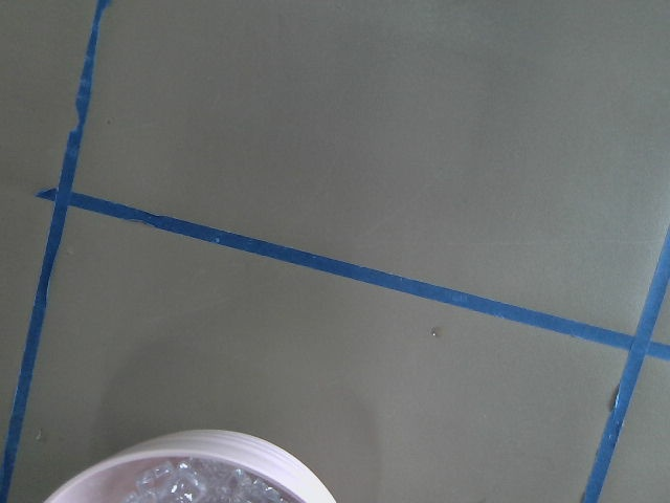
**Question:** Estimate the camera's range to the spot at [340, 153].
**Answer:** Close to 32 centimetres.

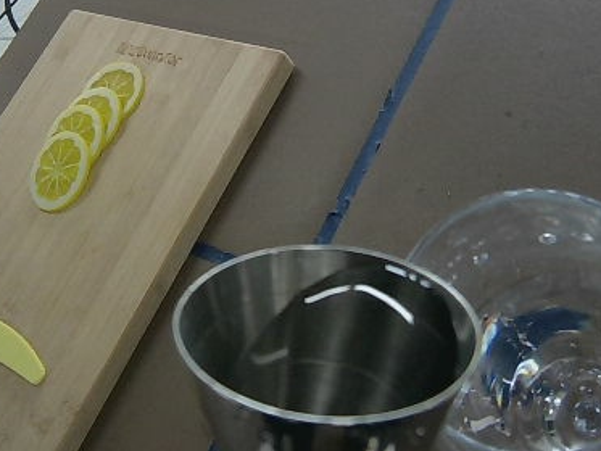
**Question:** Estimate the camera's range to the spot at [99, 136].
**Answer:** Close to 52 centimetres.

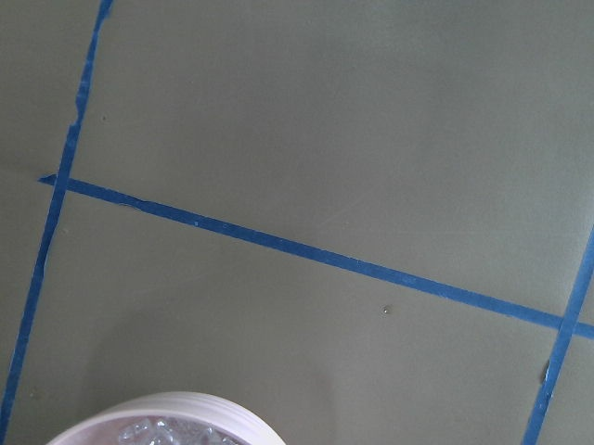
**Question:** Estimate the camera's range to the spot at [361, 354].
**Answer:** Close to 33 centimetres.

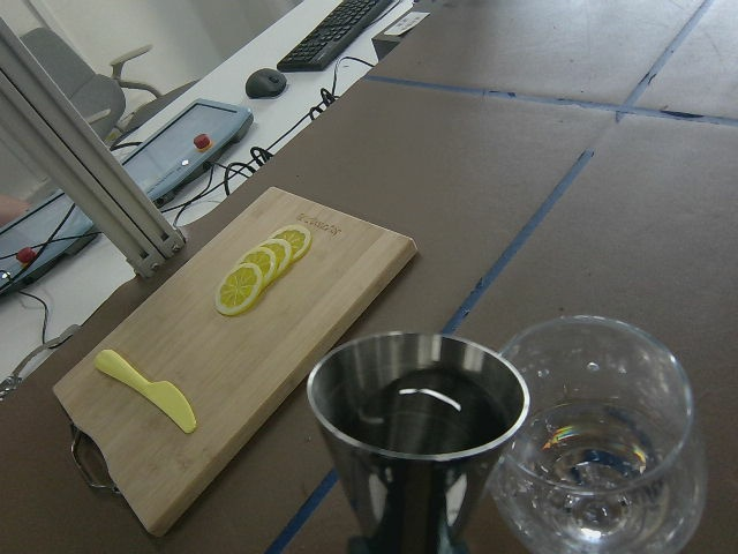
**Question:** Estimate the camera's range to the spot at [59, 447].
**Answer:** Close to 52 centimetres.

